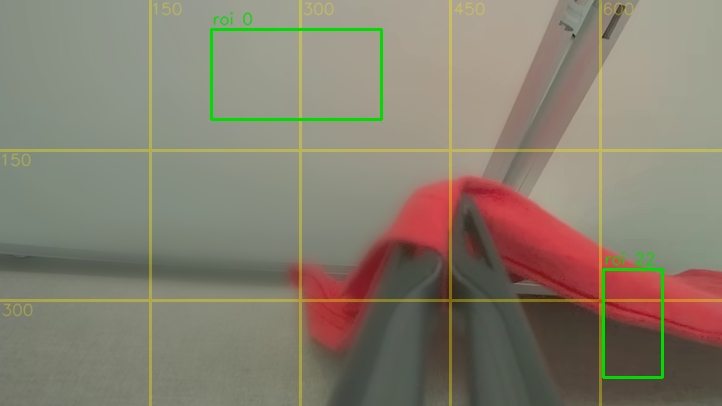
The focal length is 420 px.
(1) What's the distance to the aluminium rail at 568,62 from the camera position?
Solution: Approx. 39.0 centimetres.
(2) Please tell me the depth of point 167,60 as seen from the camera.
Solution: Approx. 40.4 centimetres.
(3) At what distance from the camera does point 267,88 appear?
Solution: Approx. 41.8 centimetres.
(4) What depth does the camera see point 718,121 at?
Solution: Approx. 42.7 centimetres.
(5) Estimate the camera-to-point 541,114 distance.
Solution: Approx. 43.1 centimetres.
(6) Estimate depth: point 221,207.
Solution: Approx. 51.7 centimetres.
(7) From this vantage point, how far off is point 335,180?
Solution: Approx. 48.9 centimetres.
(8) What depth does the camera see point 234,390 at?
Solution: Approx. 19.8 centimetres.
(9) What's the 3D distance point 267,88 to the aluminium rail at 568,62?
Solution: Approx. 30.2 centimetres.
